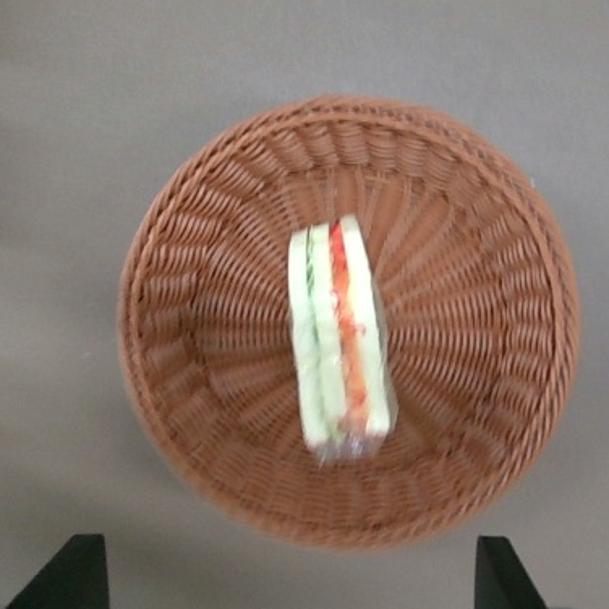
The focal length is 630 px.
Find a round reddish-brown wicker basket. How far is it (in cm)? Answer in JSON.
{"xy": [465, 247], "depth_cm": 42.5}
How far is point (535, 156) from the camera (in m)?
0.425
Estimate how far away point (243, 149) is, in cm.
38.5
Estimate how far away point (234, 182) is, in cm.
40.4
